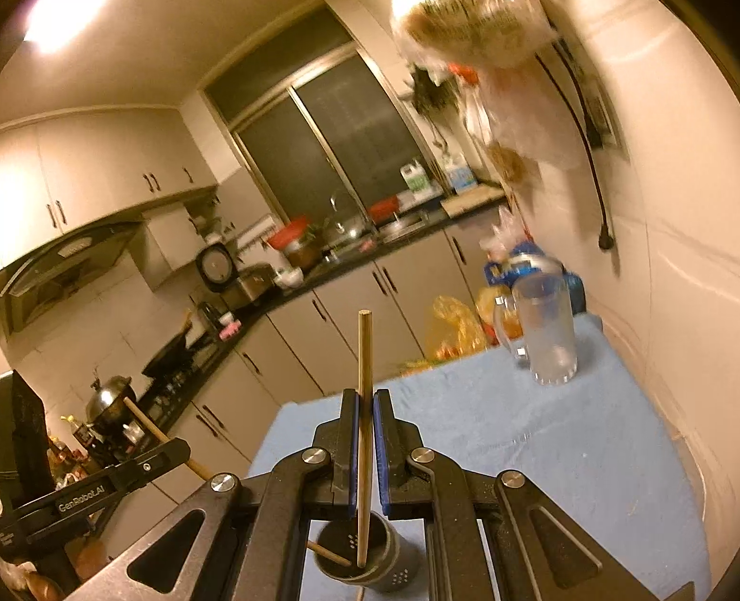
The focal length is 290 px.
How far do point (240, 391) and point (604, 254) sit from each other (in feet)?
4.779

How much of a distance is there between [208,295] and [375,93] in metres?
1.782

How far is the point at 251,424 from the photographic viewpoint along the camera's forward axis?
3.968 feet

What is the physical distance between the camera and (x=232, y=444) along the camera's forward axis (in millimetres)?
1060

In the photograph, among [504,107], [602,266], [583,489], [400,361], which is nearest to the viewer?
[583,489]

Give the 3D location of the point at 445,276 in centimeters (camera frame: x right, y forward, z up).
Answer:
(36.3, 138.0, 11.9)

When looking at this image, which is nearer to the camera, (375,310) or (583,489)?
(583,489)

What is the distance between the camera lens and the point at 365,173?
5.955 ft

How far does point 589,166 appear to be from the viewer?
0.400 metres

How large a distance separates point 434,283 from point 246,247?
1.417 metres

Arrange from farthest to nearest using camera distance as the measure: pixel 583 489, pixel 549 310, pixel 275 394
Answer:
1. pixel 275 394
2. pixel 549 310
3. pixel 583 489

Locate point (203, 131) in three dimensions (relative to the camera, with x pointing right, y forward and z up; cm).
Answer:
(-122.4, 167.6, 130.4)

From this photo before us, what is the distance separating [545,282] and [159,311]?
6.198 feet

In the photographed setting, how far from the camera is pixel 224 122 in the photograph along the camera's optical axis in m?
1.716

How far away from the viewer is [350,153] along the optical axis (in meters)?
1.772

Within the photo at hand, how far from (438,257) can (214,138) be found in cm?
180.1

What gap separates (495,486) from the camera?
65 mm

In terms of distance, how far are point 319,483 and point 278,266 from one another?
83.66 inches

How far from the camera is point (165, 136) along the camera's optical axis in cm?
142.9

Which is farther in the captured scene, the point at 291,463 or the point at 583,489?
the point at 583,489

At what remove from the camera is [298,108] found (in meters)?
1.653

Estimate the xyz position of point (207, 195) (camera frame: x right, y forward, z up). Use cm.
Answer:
(-119.5, 184.8, 80.4)

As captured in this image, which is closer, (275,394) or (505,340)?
(505,340)
